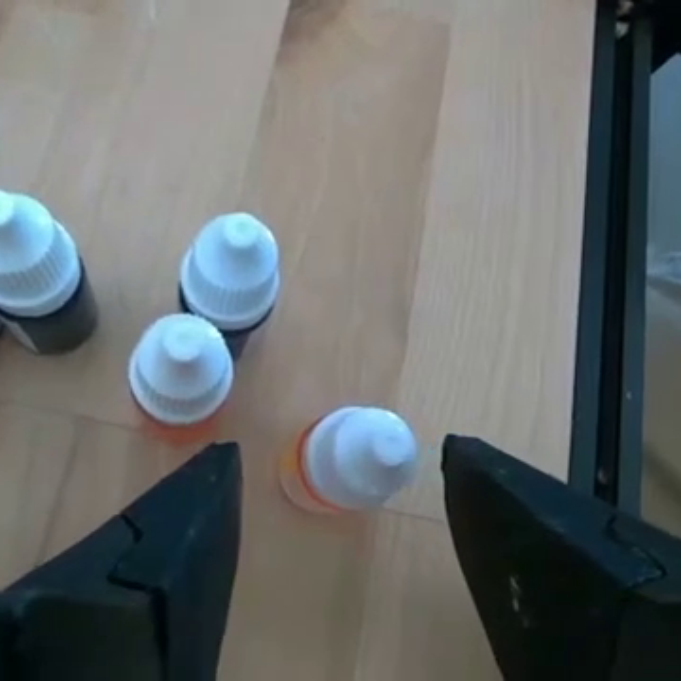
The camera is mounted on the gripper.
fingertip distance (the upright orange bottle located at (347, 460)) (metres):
0.018
